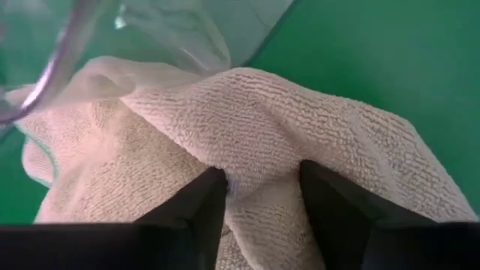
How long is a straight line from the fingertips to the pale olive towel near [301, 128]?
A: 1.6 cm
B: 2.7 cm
B
